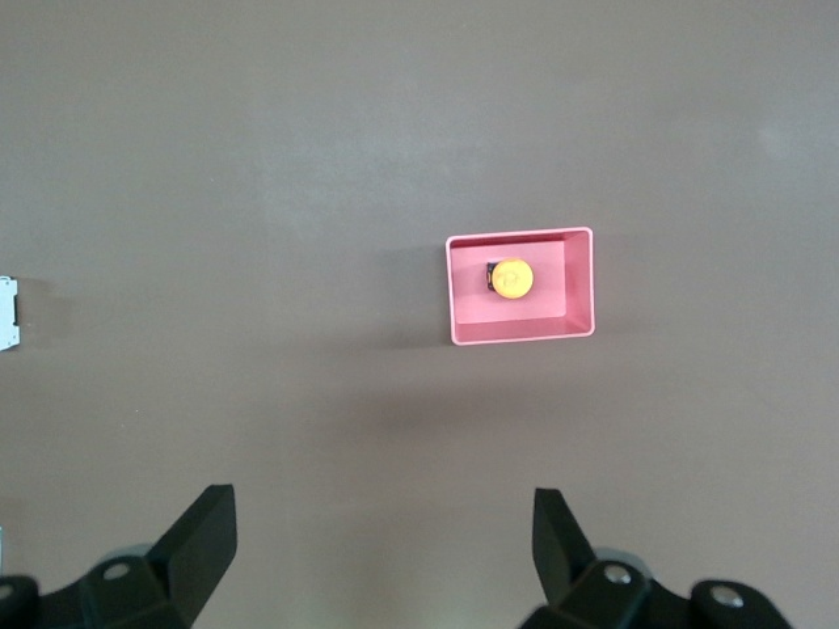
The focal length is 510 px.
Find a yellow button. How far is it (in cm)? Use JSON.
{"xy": [511, 274], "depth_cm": 48.8}
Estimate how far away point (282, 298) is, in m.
0.570
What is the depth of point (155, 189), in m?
0.549
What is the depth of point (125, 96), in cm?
53.4
